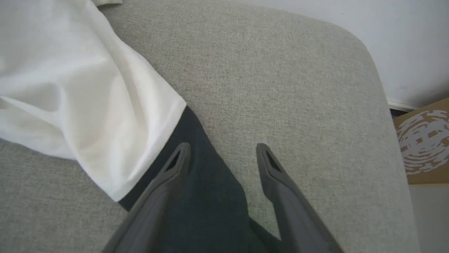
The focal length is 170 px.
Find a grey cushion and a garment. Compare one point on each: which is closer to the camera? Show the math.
Grey cushion: at (270, 71), depth ≈ 19.7 cm
Garment: at (92, 108), depth ≈ 11.2 cm
Compare the depths: 11.2 < 19.7
Closer: garment
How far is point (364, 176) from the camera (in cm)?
17.5
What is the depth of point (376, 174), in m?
0.181
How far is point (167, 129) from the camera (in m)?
0.123
